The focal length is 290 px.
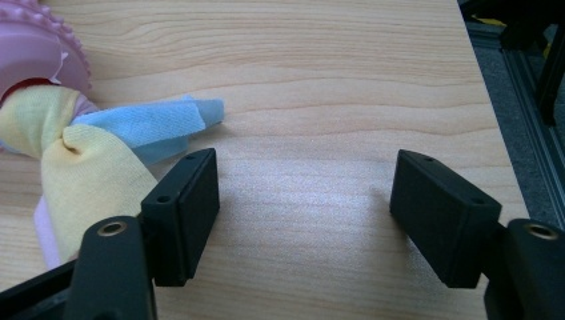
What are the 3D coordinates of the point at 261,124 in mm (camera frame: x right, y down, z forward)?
(-9, -15, 123)

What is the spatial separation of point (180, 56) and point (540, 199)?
100.0cm

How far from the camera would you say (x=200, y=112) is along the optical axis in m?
0.100

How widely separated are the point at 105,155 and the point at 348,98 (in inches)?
3.80

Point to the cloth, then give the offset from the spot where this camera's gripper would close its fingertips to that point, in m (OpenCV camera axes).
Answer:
[85,160], offset (-0.064, -0.006, -0.031)

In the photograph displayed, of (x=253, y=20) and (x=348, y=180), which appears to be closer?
(x=348, y=180)

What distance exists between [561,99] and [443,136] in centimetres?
117.1

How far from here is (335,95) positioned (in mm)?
130

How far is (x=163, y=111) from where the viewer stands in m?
0.093

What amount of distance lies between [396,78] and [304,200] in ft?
0.248

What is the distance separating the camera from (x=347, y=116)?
12.5cm

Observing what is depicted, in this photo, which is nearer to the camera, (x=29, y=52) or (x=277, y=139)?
(x=29, y=52)

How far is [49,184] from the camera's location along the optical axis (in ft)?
0.253

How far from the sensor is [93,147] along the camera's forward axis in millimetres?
84

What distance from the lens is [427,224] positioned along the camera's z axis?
0.251 ft

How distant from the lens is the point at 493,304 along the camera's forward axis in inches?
2.45

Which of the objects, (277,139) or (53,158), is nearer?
(53,158)

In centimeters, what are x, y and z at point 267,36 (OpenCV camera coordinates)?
(-0.8, -6.3, 14.9)
